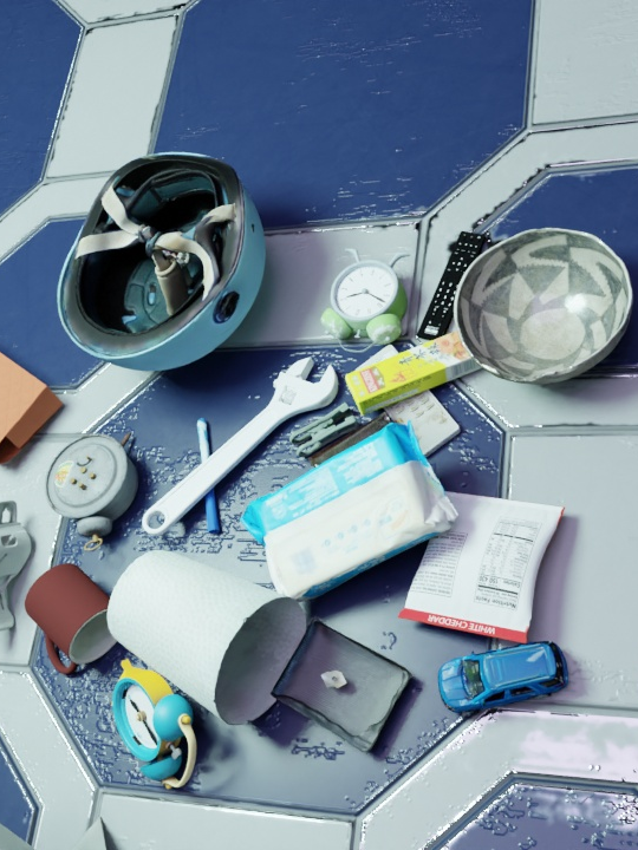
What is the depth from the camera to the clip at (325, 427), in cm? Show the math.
Opposite edges: (295, 450), (356, 411)
True size across the view ≈ 7.9 cm
Size in pixels = sqrt((356 - 295)^2 + (450 - 411)^2) = 72 px
Focal length ≈ 1080 px
Depth = focal length * true size / size in pixels = 1080 * 7.9 / 72 = 118.5 cm
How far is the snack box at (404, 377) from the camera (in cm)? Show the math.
Opposite edges: (350, 395), (467, 347)
True size across the view ≈ 13.4 cm
Size in pixels = sqrt((467 - 350)^2 + (395 - 347)^2) = 126 px
Depth = focal length * true size / size in pixels = 1080 * 13.4 / 126 = 114.9 cm
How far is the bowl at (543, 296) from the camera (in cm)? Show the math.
Opposite edges: (454, 303), (633, 303)
True size across the view ≈ 18.3 cm
Size in pixels = 633 - 454 = 179 px
Depth = focal length * true size / size in pixels = 1080 * 18.3 / 179 = 110.4 cm
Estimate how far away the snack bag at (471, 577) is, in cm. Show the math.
Opposite edges: (499, 498), (461, 631)
True size across the view ≈ 13.4 cm
Size in pixels = sqrt((499 - 461)^2 + (631 - 498)^2) = 138 px
Depth = focal length * true size / size in pixels = 1080 * 13.4 / 138 = 104.9 cm
